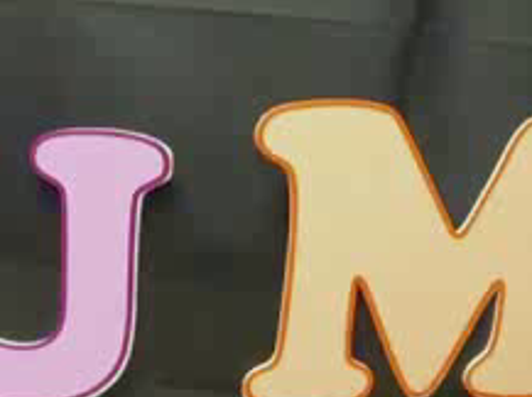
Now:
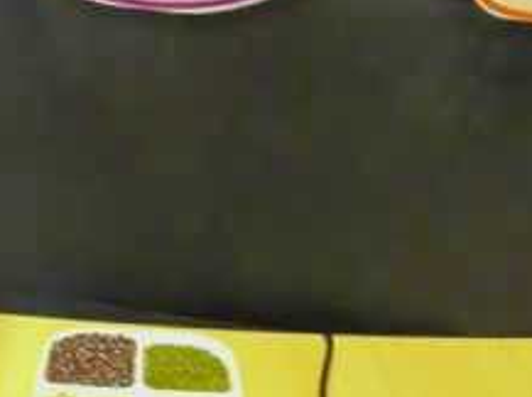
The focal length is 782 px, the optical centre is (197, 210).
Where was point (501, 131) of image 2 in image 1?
out of view
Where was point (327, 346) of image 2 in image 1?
out of view
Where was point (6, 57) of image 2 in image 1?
out of view
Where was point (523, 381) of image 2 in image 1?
out of view
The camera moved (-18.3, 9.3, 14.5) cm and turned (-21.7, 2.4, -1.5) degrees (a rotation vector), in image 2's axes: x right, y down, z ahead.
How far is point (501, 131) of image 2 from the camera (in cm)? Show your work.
Match in image 1: out of view, so can't triangulate
Depth by eye ~ 59.6 cm
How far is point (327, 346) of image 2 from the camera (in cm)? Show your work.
Match in image 1: out of view, so can't triangulate
Depth by eye ~ 65.1 cm
